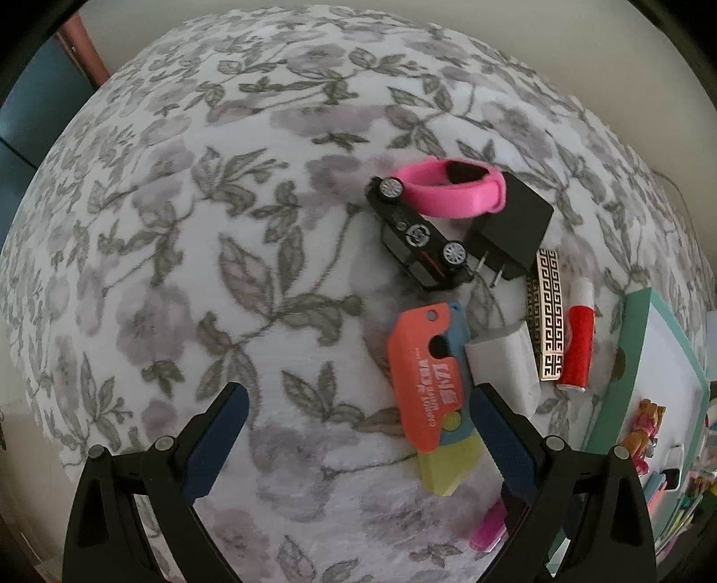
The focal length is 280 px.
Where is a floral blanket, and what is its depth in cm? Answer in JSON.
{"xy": [192, 239], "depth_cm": 15.1}
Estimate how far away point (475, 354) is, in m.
0.114
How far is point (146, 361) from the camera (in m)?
0.137
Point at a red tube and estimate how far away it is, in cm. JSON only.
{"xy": [581, 314], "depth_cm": 13.0}
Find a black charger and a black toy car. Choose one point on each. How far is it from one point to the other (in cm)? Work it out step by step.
Black charger: pixel (504, 241), depth ~ 12.8 cm
Black toy car: pixel (437, 262), depth ~ 12.2 cm
Difference in the image plane ~ 4.3 cm
Depth difference = 12.8 - 12.2 = 0.6 cm
Distance = sqrt(difference in the image plane**2 + depth difference**2) = sqrt(4.3**2 + 0.6**2) = 4.3 cm
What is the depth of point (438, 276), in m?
0.123
